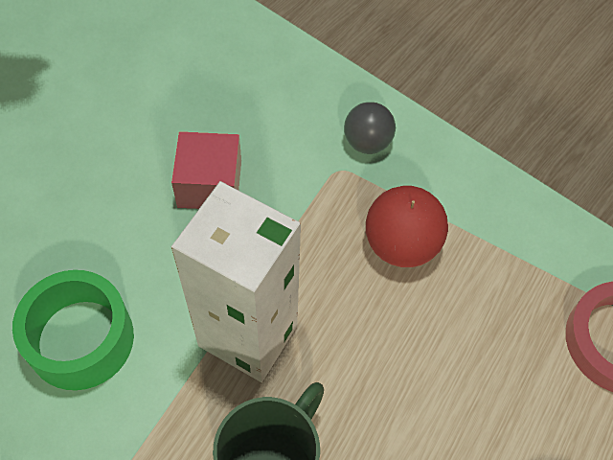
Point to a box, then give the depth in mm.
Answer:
(240, 279), 553 mm

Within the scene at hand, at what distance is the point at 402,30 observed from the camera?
76.55 inches

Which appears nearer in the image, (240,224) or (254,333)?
(240,224)

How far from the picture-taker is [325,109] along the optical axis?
2.882 ft

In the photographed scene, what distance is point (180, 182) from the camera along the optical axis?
773 millimetres

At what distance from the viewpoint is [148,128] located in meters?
0.86

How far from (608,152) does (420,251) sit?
1.21 meters

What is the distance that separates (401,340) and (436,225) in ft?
0.37

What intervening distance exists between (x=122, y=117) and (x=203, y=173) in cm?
15.0

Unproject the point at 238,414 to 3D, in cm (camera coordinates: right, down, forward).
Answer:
(-5.3, 14.4, 62.2)

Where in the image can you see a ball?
[370, 127]

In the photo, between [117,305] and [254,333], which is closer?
[254,333]

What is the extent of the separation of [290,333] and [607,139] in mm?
1304

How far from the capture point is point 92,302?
762mm

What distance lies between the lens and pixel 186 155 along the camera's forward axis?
2.584ft

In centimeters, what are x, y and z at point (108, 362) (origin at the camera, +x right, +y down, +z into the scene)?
(-17.4, 11.7, 70.2)

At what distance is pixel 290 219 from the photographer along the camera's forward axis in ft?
1.89

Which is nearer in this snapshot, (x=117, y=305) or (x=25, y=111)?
(x=117, y=305)

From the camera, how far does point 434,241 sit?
2.419 ft
